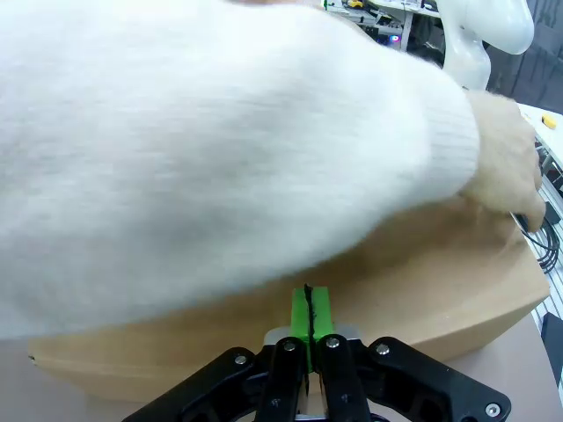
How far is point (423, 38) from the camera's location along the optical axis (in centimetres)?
201.5

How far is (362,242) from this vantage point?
19.4 cm

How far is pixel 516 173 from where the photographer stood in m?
0.16

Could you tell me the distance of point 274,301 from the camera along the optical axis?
0.17 meters

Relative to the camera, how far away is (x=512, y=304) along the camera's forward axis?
6.51 inches

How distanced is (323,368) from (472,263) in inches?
6.08

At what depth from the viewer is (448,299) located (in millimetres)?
169

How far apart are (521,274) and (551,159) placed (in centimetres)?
81.0

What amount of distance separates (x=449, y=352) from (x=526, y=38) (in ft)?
1.82

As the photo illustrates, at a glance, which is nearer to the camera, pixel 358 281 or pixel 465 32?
pixel 358 281

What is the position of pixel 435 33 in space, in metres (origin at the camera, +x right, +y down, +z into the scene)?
(1.176, -1.383, 1.954)

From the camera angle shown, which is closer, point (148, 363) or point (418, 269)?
point (148, 363)

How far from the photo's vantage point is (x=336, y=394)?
0.07 meters

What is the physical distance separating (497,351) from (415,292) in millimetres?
174

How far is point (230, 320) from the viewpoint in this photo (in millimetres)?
162

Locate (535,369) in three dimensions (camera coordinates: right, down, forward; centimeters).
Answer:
(26.1, 15.9, 22.2)

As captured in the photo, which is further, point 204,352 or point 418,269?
point 418,269
